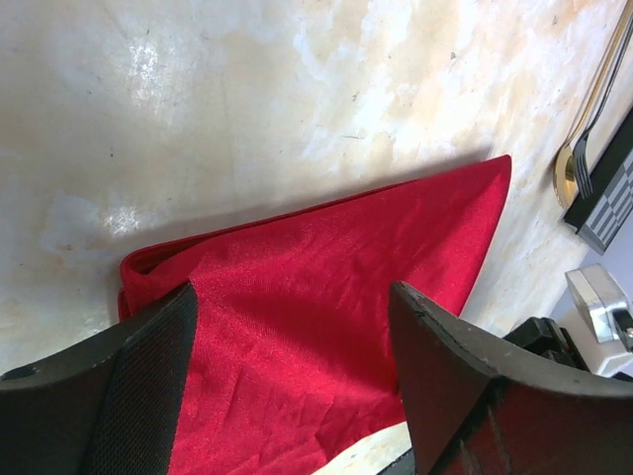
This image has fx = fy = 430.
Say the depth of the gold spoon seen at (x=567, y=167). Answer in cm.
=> 37.6 cm.
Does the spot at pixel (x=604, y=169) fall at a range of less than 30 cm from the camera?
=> No.
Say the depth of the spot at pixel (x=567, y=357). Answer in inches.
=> 12.8 in.
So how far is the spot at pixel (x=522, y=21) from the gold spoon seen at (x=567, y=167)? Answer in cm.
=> 19.3 cm.
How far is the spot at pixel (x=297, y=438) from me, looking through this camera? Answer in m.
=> 0.263 m.
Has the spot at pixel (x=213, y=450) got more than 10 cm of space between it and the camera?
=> Yes.
